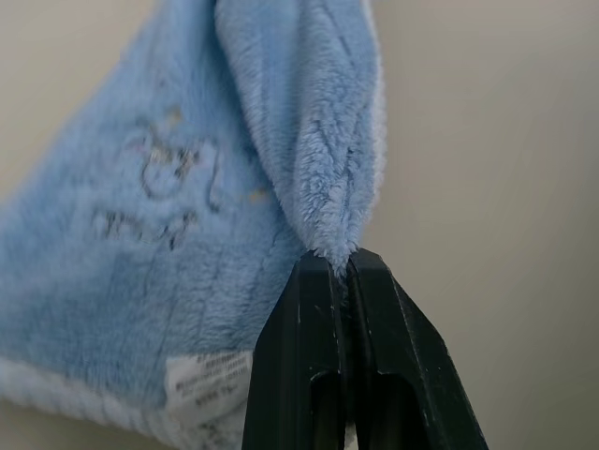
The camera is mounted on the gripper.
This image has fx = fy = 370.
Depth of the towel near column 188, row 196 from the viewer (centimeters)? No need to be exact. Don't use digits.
eleven centimetres

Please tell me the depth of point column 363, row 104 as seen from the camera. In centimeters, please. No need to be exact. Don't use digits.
ten centimetres

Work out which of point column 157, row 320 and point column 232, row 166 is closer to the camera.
point column 157, row 320

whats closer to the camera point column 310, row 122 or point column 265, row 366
point column 265, row 366

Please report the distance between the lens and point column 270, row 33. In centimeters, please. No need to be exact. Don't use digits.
twelve centimetres

